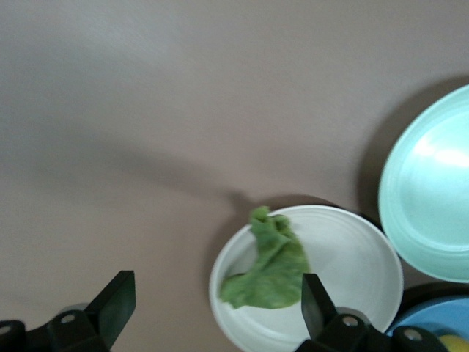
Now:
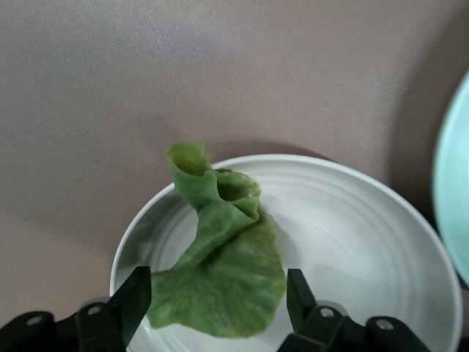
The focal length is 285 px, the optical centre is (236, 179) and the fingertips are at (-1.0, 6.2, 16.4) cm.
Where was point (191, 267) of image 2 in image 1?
[256, 269]
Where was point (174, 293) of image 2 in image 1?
[245, 287]
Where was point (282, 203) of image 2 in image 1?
[303, 226]
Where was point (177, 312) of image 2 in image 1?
[247, 297]
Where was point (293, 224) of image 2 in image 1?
[309, 236]
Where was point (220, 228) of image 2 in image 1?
[274, 246]
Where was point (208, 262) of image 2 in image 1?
[266, 265]
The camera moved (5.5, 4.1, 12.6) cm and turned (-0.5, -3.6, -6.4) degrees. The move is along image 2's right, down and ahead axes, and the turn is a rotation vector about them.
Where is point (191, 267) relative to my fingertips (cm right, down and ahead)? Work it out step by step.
Same point in image 1: (256, 269)
Lens distortion: small
With the camera's turn undone = (256, 269) rotated by (0.5, 3.6, 6.4) degrees = (264, 269)
Parallax in x = 264 - 191 = 73 px
Pixels from centre = 264 - 236 = 28 px
Depth = (focal length · move right - pixels from centre · move ahead) / parallax = (285 · 5.5 - 28 · 12.6) / 73 = (1567.5 - 352.8) / 73 = 1214.7 / 73 = 16.6 cm
Right of the camera = (x - centre x) · depth / focal length = (191 - 236) · 16.6 / 285 = -2.6 cm
Down from the camera = (y - centre y) · depth / focal length = (267 - 179) · 16.6 / 285 = 5.1 cm
Offset = (right, down, depth) - fingertips = (-2.6, 5.1, 16.6) - (-1.0, 6.2, 16.4) = (-1.6, -1.1, 0.2) cm
Is that point where the fingertips would close? maybe
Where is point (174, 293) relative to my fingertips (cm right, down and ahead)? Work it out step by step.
Same point in image 1: (245, 287)
Lens distortion: small
With the camera's turn undone = (245, 287) rotated by (0.5, 3.6, 6.4) degrees = (251, 286)
Parallax in x = 251 - 174 = 77 px
Pixels from centre = 251 - 236 = 15 px
Depth = (focal length · move right - pixels from centre · move ahead) / parallax = (285 · 5.5 - 15 · 12.6) / 77 = (1567.5 - 189) / 77 = 1378.5 / 77 = 17.9 cm
Right of the camera = (x - centre x) · depth / focal length = (174 - 236) · 17.9 / 285 = -3.9 cm
Down from the camera = (y - centre y) · depth / focal length = (293 - 179) · 17.9 / 285 = 7.2 cm
Offset = (right, down, depth) - fingertips = (-3.9, 7.2, 17.9) - (-1.0, 6.2, 16.4) = (-2.9, 1.0, 1.5) cm
Is that point where the fingertips would close? maybe
